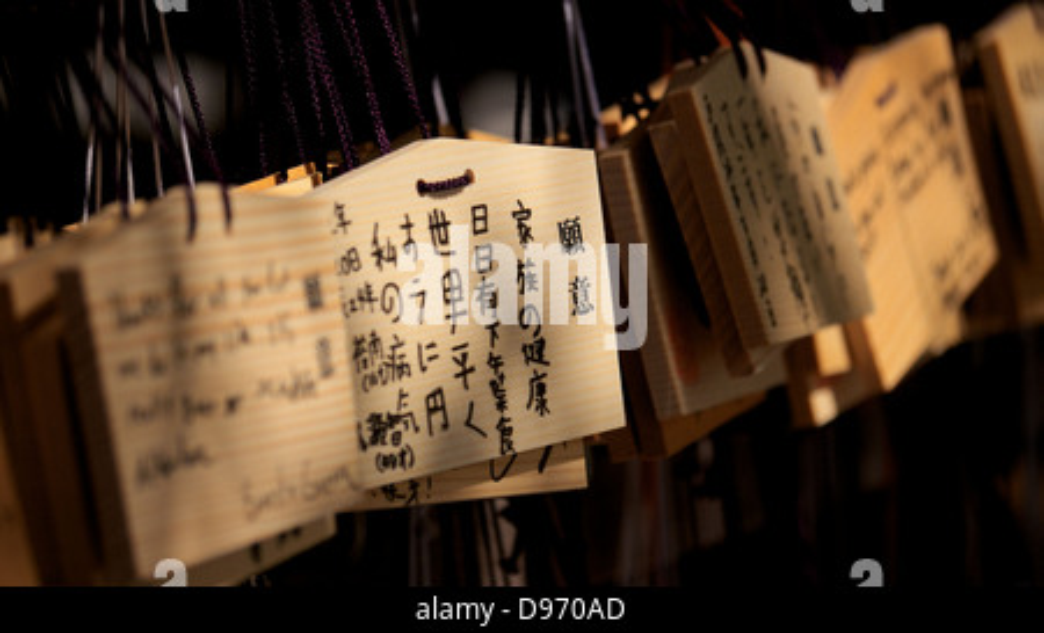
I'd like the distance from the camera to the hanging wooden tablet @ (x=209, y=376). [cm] 38 centimeters
